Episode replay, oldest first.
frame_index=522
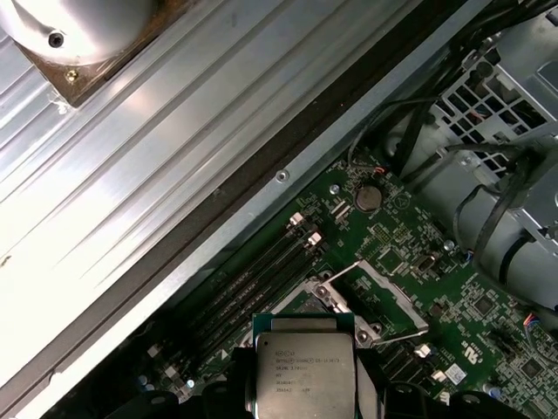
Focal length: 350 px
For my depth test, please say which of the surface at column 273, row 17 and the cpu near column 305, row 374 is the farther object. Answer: the surface at column 273, row 17
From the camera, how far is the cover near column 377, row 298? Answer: 272 mm
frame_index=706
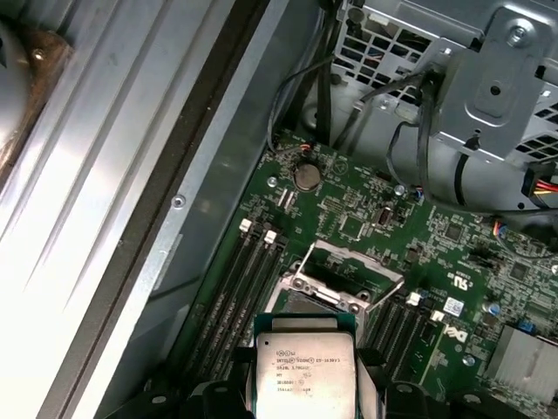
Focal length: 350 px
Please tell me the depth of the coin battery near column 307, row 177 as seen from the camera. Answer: 270 mm
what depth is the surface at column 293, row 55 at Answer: 243 mm
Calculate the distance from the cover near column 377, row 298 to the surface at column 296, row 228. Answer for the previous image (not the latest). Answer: 85 mm
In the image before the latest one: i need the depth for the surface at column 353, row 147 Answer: 249 mm
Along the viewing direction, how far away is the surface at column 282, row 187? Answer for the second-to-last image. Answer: 132 mm
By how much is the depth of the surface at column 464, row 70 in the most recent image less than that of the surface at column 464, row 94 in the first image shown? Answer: 49 mm
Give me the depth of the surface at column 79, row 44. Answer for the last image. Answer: 314 mm
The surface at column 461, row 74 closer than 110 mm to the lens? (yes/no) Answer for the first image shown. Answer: no
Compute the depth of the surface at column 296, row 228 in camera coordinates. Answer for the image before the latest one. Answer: 274 mm
